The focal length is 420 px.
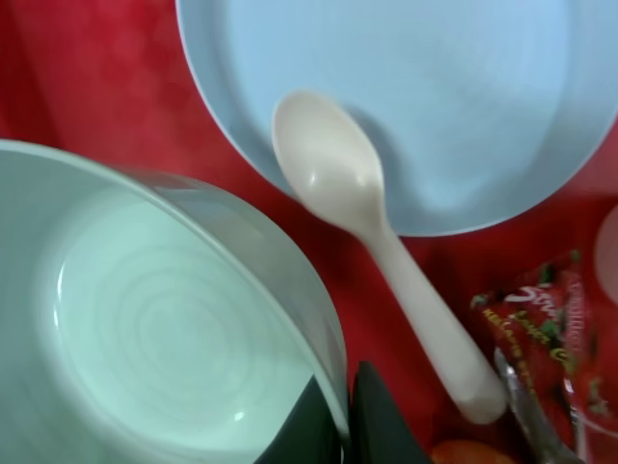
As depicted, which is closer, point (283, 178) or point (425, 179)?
point (283, 178)

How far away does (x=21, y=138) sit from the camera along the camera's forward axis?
174 millimetres

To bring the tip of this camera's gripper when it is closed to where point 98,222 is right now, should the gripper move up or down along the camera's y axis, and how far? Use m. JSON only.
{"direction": "up", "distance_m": 0.037}

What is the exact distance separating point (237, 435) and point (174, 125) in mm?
124

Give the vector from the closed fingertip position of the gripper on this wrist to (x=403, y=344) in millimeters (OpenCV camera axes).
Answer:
(33, 16, 88)

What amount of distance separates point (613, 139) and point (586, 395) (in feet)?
0.385

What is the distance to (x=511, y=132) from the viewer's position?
18.0cm

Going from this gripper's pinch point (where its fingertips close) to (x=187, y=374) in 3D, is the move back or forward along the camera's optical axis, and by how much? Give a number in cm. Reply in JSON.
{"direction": "forward", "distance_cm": 4.0}

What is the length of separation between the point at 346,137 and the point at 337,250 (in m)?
0.054

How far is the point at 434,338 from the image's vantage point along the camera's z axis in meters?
0.163

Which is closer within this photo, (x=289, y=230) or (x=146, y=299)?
(x=146, y=299)

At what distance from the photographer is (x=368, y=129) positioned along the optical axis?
0.589 feet

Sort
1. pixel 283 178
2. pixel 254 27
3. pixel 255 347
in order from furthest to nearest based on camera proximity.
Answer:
pixel 254 27
pixel 283 178
pixel 255 347

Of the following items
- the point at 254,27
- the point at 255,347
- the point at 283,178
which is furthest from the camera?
the point at 254,27

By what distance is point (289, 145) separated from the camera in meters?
0.146

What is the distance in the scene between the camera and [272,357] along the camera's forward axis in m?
0.123

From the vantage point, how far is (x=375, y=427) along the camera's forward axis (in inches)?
2.48

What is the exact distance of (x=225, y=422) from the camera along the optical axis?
133 mm

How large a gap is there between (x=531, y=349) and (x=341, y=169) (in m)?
0.104

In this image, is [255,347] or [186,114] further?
[186,114]

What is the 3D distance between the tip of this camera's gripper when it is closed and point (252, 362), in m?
0.041

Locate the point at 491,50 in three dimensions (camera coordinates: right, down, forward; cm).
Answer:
(8.2, -8.1, 18.0)

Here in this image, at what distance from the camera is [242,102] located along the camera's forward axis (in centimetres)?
17.7

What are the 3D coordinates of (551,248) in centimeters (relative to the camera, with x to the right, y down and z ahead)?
(11.2, 0.7, 18.3)

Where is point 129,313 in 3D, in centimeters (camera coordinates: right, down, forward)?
(-5.5, 2.5, 13.4)

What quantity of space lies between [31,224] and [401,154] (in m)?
0.133

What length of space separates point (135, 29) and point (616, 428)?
0.853 ft
